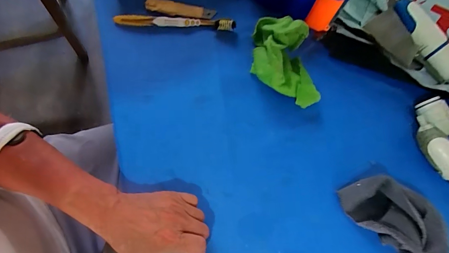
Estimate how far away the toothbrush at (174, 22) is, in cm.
40.5
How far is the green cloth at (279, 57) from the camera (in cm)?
37.1
